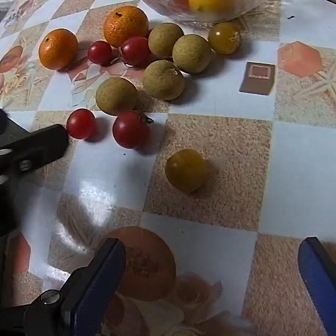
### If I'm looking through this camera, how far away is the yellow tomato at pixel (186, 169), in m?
0.136 m from the camera.

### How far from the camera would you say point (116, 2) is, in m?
It's about 0.239 m away.

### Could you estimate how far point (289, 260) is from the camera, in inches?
That's 4.7 in.

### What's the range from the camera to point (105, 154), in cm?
It's roughly 17.8 cm from the lens.

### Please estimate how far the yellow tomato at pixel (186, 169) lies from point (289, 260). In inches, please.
Roughly 2.8 in in a straight line.

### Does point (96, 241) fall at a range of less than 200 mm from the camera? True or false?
True.

